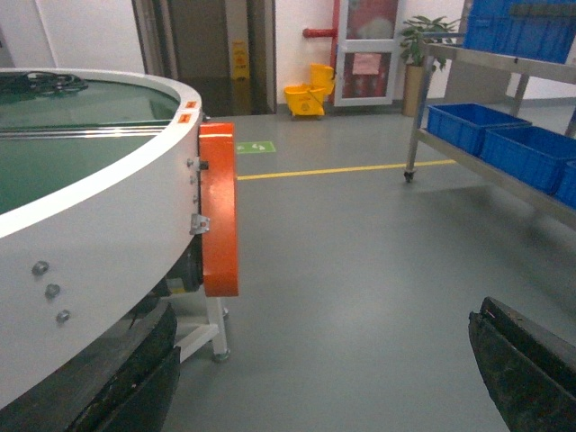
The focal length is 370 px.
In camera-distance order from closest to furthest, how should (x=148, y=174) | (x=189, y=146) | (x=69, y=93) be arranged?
(x=148, y=174)
(x=189, y=146)
(x=69, y=93)

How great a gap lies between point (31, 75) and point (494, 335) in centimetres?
191.3

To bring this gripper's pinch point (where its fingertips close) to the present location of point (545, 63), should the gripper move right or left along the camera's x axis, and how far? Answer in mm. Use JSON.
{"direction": "right", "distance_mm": 1019}

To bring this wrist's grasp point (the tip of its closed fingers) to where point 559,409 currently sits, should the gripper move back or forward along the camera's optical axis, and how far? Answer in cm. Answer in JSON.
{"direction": "back", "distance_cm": 2.7}

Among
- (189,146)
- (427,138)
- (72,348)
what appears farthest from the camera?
(427,138)

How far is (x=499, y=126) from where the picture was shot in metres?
1.935

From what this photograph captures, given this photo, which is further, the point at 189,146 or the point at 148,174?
the point at 189,146

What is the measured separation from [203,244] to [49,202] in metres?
0.403

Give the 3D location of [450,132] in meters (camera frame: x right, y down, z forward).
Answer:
(0.907, -0.544, 2.138)

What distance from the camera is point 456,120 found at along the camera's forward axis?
2067mm

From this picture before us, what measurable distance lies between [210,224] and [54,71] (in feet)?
4.155

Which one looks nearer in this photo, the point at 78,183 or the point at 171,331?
the point at 171,331

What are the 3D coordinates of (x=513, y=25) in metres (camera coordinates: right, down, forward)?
(1.063, -0.979, 1.773)

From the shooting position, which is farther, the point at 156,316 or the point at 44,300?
the point at 44,300

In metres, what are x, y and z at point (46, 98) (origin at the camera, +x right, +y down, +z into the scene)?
(-0.888, -0.449, 1.282)

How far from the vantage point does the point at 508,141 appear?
5.712ft

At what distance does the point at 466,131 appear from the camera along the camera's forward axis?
2006 mm

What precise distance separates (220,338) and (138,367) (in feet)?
4.109

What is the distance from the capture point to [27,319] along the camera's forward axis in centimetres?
48.8

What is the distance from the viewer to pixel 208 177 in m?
0.890

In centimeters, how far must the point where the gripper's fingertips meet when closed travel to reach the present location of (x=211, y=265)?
82.6

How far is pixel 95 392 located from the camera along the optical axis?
0.067 meters

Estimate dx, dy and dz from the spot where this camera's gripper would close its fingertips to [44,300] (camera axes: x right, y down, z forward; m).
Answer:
(-0.360, 0.083, 0.403)

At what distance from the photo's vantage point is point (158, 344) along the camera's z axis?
88mm

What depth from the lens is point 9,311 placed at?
0.467 metres

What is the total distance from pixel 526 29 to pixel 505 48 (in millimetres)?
150

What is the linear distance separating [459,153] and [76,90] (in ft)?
6.203
